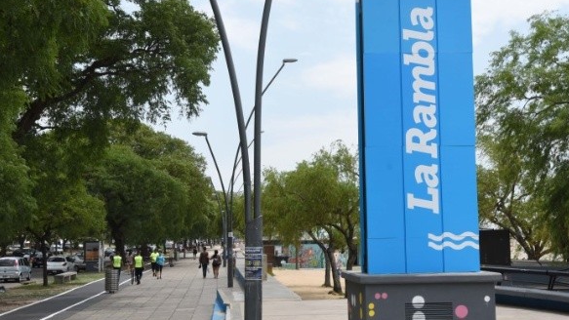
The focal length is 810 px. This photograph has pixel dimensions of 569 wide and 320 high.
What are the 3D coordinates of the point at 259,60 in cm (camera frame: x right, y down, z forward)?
(-37, -146, 1192)

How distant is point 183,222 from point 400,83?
69.5m

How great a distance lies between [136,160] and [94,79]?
127 feet

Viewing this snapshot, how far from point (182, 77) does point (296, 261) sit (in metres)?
49.4

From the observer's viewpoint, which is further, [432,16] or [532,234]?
[532,234]

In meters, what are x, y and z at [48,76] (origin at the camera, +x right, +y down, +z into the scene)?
(-3.77, -1.33, 13.17)

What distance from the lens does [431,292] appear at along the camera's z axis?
991 cm

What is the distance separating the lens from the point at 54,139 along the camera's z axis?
32420mm

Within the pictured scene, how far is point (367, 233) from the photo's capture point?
1018 centimetres

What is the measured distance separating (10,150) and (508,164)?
1977cm

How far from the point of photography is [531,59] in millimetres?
29242

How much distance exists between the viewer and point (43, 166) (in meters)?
31.6

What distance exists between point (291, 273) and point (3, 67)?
190ft

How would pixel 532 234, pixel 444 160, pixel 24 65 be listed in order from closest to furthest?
pixel 444 160 < pixel 24 65 < pixel 532 234

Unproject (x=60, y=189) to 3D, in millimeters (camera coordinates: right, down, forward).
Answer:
(-8947, 1190, 32803)

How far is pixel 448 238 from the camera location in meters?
10.2

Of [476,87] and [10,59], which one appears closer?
[10,59]

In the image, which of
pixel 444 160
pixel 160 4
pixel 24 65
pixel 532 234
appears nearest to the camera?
pixel 444 160

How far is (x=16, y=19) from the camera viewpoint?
36.7 feet

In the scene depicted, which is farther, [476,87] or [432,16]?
[476,87]

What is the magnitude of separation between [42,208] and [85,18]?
27500 millimetres

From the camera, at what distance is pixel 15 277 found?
4975 cm

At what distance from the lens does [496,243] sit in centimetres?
2563
